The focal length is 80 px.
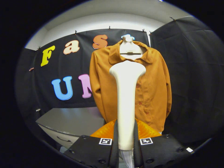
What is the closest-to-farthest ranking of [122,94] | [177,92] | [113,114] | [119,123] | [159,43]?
1. [119,123]
2. [122,94]
3. [113,114]
4. [177,92]
5. [159,43]

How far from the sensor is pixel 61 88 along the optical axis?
32.48 inches

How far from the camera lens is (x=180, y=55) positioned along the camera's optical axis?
1.623ft

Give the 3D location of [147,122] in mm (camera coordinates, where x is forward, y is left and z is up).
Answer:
(336, -187, -248)

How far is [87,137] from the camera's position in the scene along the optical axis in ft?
0.215

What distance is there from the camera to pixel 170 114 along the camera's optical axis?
0.662 meters

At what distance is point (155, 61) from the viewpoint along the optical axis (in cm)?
36.1

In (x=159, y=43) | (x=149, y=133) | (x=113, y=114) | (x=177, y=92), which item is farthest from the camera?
(x=159, y=43)

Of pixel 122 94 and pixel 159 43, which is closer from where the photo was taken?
pixel 122 94

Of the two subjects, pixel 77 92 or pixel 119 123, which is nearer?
pixel 119 123

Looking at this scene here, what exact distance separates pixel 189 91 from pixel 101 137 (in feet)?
2.664

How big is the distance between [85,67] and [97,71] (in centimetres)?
58.6

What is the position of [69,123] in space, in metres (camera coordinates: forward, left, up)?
(0.331, 0.263, -0.246)

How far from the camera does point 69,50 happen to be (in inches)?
31.65

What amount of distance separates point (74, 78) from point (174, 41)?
4.236 ft

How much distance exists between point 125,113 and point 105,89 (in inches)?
9.90

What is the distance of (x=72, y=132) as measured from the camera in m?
0.249

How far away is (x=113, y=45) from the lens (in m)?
0.369

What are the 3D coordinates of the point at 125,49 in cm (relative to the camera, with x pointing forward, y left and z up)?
(37.2, -6.3, 21.3)

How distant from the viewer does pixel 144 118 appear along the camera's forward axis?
343mm

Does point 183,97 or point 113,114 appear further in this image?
point 183,97

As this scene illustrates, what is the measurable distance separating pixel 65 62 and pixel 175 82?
133.8cm

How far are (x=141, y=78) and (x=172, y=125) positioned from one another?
2.881ft
